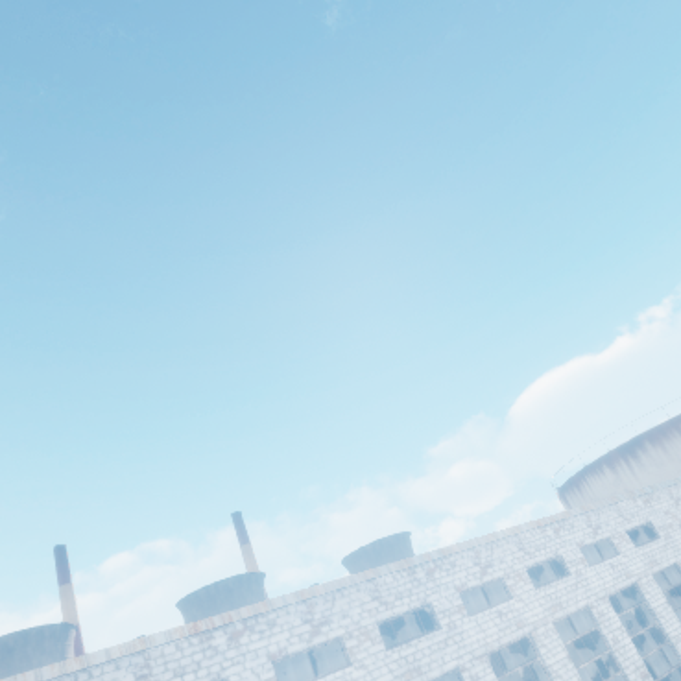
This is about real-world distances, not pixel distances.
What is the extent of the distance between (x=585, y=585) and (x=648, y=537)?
939 cm

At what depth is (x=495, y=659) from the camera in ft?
143

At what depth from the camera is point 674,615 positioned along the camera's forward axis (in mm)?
29731

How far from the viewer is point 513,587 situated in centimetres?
2594

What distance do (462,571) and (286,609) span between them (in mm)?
8654

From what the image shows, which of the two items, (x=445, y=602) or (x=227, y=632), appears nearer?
(x=227, y=632)

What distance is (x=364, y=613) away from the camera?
71.5 feet

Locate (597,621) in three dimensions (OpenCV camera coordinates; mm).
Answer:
(12256, 13704, 27011)

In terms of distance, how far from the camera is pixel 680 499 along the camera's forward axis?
3680cm

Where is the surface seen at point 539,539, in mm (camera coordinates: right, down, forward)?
(9988, 10315, 28638)

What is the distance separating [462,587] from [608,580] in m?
9.66

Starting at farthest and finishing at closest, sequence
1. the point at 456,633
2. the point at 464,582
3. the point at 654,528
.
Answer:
the point at 654,528 > the point at 464,582 > the point at 456,633

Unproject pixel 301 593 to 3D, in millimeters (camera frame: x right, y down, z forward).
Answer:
(-1382, 9465, 20925)

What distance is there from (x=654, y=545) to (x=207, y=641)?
26355mm

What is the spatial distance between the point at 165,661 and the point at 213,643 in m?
1.60

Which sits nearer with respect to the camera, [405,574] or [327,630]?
[327,630]

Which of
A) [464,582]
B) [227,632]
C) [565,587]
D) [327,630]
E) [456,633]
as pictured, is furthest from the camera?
[565,587]

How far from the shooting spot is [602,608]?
2769 centimetres

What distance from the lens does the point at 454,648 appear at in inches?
890

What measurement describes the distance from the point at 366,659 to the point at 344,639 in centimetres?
108

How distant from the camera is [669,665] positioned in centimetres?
3353

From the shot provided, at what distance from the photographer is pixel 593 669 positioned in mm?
37433
